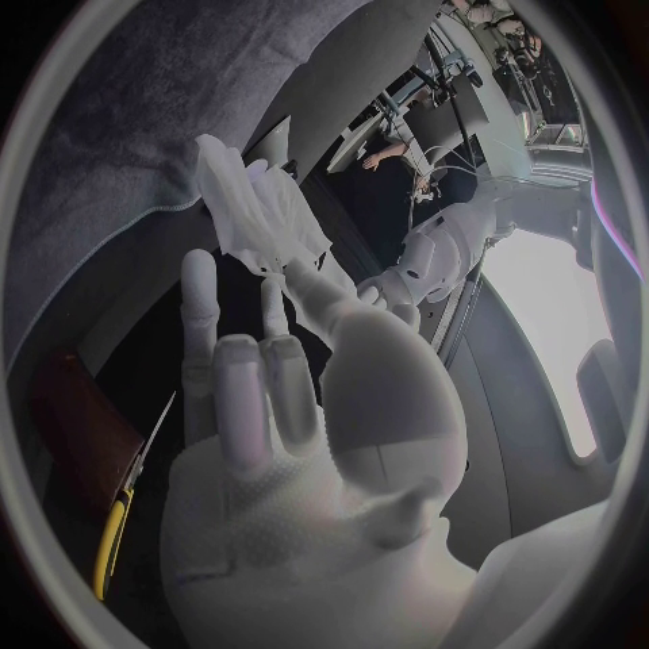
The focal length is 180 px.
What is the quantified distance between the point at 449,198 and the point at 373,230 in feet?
3.931

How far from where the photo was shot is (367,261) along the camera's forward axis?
2190 mm

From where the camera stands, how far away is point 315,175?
75.65 inches

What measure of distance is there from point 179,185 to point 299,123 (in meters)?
0.235

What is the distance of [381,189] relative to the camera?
2145 mm

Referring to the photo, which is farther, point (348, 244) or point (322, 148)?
point (348, 244)

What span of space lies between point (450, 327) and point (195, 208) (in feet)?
2.772

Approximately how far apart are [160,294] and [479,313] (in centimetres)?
218.2

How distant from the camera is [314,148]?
16.13 inches

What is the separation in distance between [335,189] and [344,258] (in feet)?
3.398

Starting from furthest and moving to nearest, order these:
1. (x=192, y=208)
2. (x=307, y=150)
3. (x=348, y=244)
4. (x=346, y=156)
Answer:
(x=348, y=244) → (x=346, y=156) → (x=307, y=150) → (x=192, y=208)

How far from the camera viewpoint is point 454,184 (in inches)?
70.82

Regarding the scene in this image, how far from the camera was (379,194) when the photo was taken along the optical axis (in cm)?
217.7

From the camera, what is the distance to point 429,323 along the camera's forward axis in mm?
2007

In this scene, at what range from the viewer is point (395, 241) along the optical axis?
246.6cm

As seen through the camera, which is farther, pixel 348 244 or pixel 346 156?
pixel 348 244

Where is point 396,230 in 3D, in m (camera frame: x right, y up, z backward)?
(1.125, 1.105, -2.394)

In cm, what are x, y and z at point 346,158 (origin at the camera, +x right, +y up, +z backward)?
(25.7, 127.5, -146.1)

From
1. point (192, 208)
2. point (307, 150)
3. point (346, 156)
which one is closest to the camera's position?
point (192, 208)

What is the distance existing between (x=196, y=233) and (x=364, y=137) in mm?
1677

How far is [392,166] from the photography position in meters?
1.976

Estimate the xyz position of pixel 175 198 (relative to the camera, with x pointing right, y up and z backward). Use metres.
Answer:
(-0.143, 0.100, -0.128)
